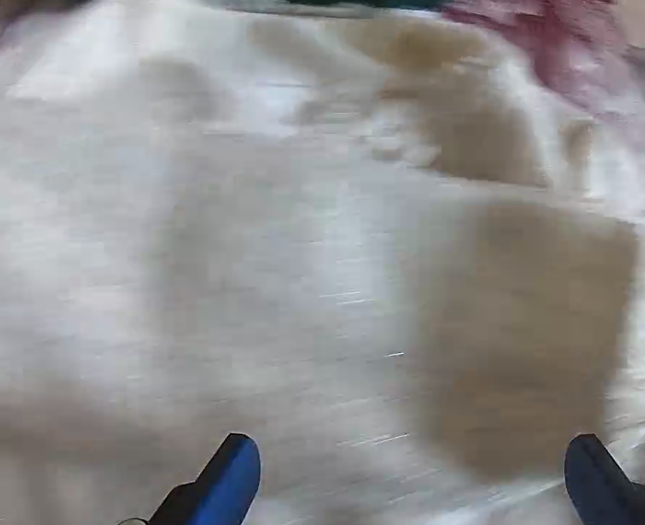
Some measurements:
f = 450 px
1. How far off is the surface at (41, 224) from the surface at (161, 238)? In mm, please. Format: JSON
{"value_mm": 70}
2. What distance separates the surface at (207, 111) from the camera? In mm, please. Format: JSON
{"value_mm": 213}
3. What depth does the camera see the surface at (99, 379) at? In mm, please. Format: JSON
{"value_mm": 180}
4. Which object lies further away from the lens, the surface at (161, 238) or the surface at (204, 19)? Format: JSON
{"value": "surface at (204, 19)"}
